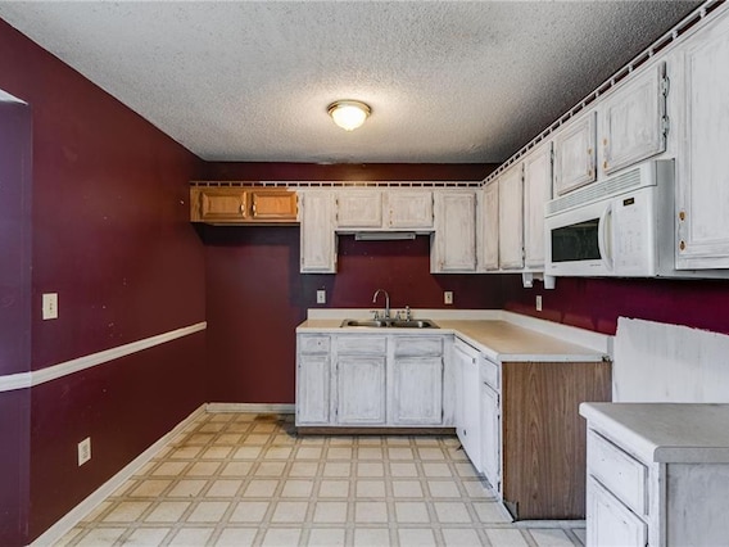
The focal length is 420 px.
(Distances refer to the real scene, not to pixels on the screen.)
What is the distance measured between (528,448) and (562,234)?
3.77 feet

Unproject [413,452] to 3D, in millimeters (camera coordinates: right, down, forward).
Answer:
(368, 1329, 3139)

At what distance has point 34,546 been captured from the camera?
1.97 meters

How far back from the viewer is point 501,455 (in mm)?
2284

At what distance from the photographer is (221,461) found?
299cm

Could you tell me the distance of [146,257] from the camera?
9.92ft

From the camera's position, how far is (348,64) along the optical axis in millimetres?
2189

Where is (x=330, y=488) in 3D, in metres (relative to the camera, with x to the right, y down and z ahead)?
(-0.21, 1.32, 2.60)

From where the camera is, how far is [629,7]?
5.65 feet

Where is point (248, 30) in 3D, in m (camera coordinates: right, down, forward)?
(-0.51, -1.08, 1.89)

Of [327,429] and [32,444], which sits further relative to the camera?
[327,429]

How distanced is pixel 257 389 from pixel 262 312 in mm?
740

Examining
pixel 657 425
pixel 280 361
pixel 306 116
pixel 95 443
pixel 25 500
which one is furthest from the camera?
pixel 280 361

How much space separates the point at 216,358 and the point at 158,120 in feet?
7.16

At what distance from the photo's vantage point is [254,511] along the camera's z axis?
235cm

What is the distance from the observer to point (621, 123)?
1.74 metres

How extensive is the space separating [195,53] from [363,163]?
215 cm

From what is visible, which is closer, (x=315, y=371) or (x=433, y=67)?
(x=433, y=67)

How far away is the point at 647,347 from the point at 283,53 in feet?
7.41

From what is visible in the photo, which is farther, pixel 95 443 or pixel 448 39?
pixel 95 443

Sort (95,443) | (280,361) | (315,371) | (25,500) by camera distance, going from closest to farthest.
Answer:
1. (25,500)
2. (95,443)
3. (315,371)
4. (280,361)

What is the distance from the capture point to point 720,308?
5.32 ft

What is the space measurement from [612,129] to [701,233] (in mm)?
664
